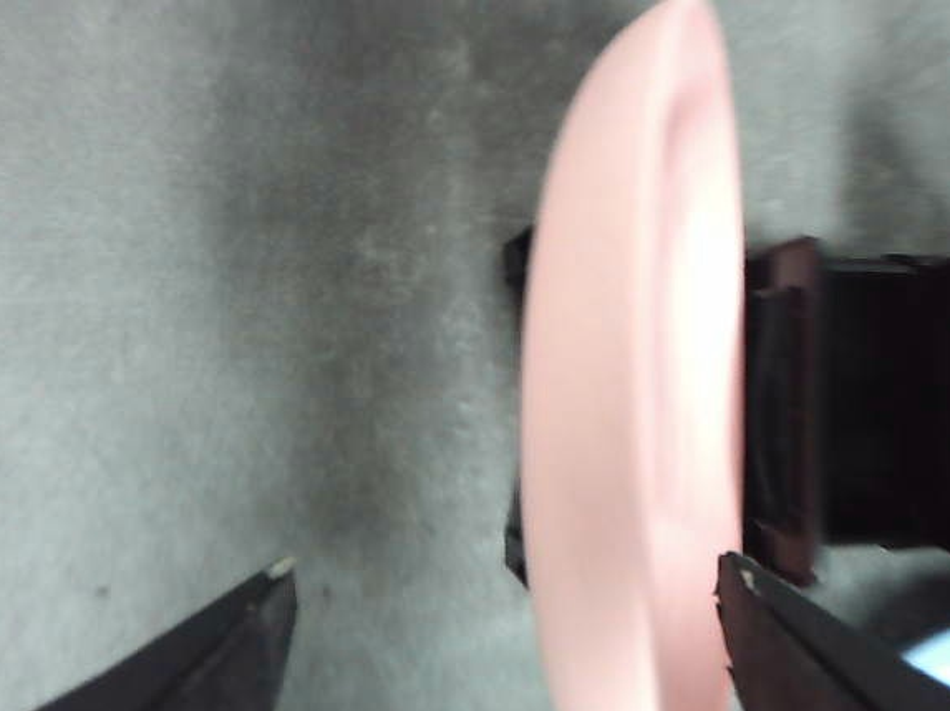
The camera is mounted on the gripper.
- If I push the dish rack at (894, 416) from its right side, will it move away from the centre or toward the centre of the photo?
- toward the centre
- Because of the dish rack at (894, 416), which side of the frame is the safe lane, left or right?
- left
